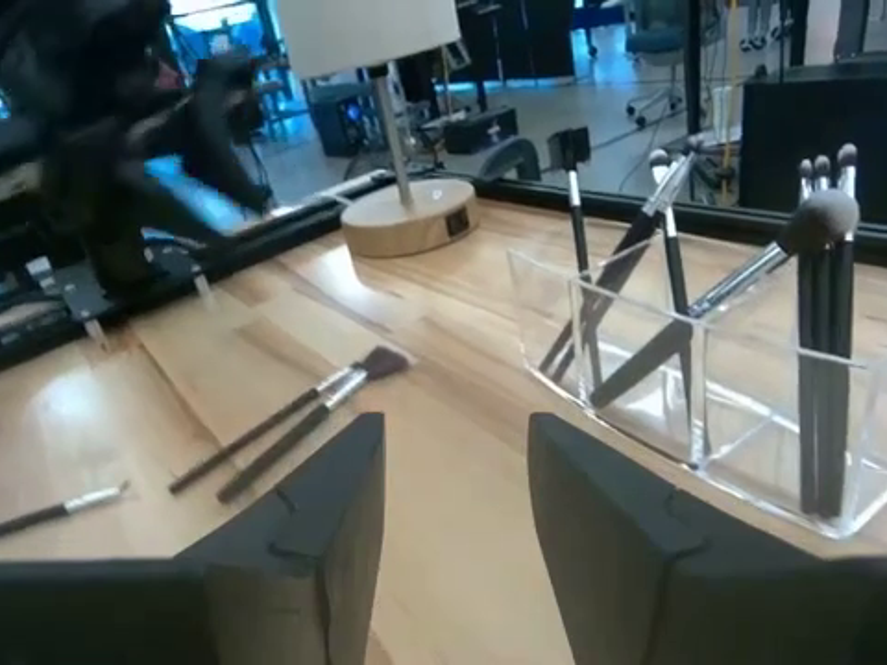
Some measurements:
Question: Is the thin dark-handled brush @ <383, 362> less than 20 cm away from the gripper tips or not?
Answer: No.

